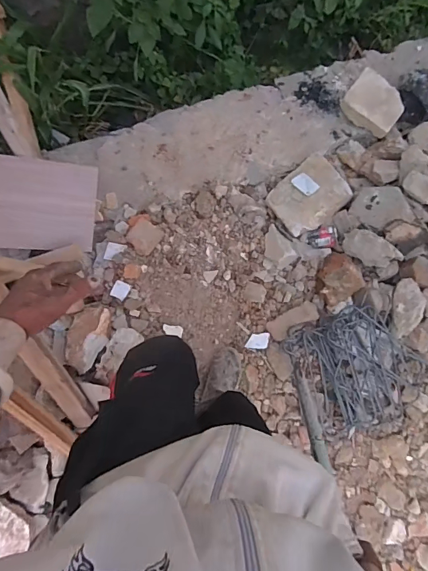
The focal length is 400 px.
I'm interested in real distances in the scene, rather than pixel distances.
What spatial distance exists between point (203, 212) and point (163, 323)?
42.6 cm

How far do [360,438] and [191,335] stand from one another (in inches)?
27.01

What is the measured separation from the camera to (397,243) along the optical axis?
4.319 feet

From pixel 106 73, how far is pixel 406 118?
1318 mm

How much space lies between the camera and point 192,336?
1.442 metres

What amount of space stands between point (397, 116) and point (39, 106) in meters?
1.349

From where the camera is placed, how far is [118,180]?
1481mm

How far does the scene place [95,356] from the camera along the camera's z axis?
52.81 inches

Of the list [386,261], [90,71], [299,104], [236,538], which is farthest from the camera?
[90,71]

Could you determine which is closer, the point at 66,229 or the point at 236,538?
the point at 236,538

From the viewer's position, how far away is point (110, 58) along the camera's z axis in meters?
1.753

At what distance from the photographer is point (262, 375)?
4.633 feet

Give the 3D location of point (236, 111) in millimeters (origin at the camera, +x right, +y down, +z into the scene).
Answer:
(88, -667, 1488)

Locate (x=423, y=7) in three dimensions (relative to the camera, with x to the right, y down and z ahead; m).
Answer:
(0.989, -1.317, 1.755)

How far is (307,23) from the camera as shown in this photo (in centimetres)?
179.1

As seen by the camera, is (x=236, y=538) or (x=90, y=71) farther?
(x=90, y=71)

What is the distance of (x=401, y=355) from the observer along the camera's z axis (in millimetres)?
1397

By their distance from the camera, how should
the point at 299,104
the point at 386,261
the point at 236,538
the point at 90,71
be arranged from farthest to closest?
the point at 90,71
the point at 299,104
the point at 386,261
the point at 236,538

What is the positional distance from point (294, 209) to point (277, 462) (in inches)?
41.91

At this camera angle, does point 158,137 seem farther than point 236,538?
Yes

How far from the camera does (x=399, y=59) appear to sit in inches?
59.68

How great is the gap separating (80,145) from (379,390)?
1.395 metres

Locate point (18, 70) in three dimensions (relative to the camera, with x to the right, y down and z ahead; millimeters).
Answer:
(-709, -783, 1454)
